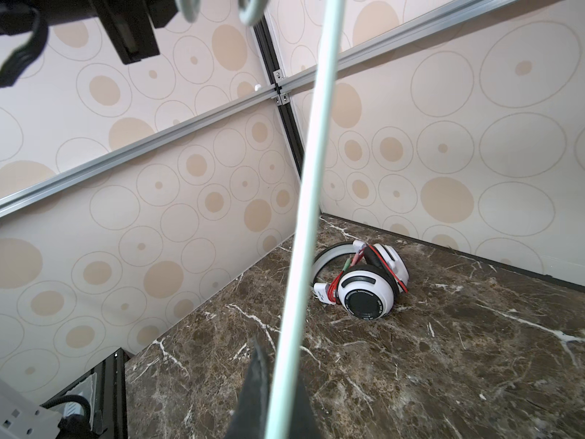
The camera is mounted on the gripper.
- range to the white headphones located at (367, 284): 17.5 inches.
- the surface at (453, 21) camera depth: 14.7 inches.
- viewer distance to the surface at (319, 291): 20.8 inches.
